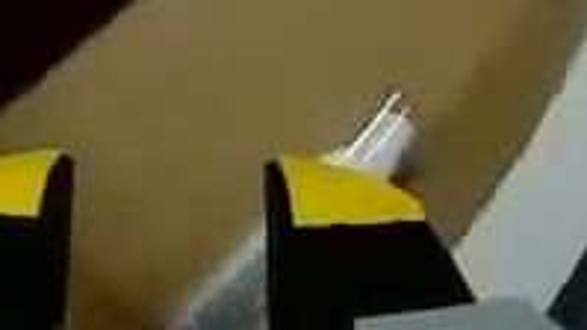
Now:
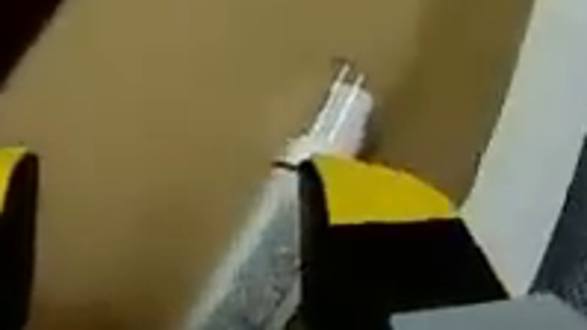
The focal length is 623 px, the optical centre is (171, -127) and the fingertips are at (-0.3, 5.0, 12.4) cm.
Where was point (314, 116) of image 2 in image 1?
[356, 134]
